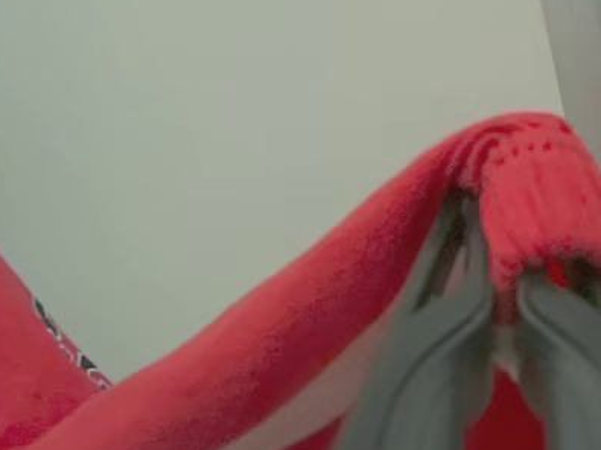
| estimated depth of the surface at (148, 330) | 858 mm |
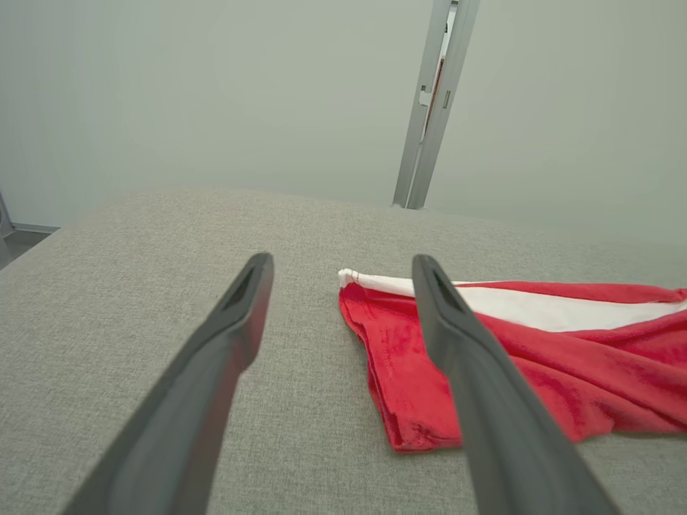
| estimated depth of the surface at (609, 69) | 669 mm |
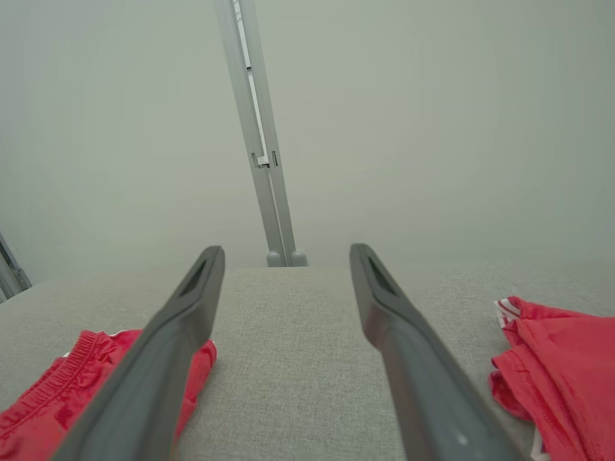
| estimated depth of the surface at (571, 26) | 549 mm |
